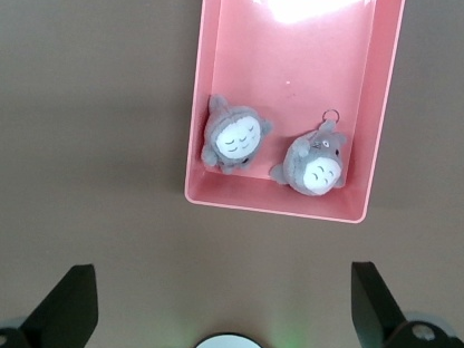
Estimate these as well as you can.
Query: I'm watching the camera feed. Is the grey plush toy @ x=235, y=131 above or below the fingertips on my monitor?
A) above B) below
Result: A
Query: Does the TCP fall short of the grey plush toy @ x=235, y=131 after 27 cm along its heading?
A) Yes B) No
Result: A
